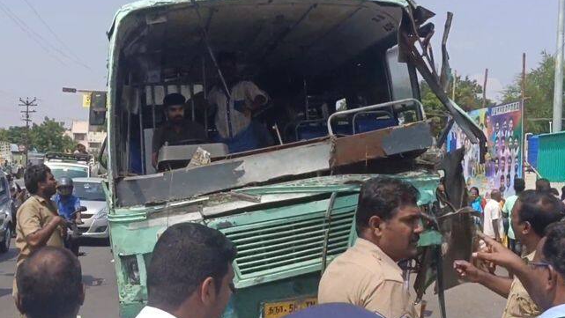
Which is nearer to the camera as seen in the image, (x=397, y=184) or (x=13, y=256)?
(x=397, y=184)

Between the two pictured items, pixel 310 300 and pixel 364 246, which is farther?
pixel 310 300

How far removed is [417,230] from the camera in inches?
119

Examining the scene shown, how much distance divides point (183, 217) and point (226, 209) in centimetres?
27

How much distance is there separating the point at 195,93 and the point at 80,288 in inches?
194

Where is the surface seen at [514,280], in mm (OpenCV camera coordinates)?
(1178, 618, 3702)

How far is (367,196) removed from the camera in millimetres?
3000

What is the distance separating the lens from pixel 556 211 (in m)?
3.64

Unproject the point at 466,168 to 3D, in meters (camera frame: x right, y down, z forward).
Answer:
(5.37, 0.28, 21.23)

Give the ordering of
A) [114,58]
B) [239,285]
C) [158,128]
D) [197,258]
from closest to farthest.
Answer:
[197,258]
[239,285]
[114,58]
[158,128]

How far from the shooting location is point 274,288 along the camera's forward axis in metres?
4.49

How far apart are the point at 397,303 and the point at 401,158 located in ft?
8.72

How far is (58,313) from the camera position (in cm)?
240

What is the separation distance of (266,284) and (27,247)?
2078 millimetres

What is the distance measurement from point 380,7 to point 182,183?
202 centimetres

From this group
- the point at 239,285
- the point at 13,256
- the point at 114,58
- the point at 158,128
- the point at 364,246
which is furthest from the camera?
the point at 13,256

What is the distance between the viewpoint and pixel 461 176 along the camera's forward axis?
539 centimetres

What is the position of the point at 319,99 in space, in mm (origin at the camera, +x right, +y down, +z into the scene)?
(406, -658, 7998)

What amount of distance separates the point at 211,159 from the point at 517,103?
1477 cm

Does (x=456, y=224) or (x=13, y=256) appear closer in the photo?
(x=456, y=224)

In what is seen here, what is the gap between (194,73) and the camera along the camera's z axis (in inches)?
291

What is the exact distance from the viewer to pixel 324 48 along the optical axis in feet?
23.7

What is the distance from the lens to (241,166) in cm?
498
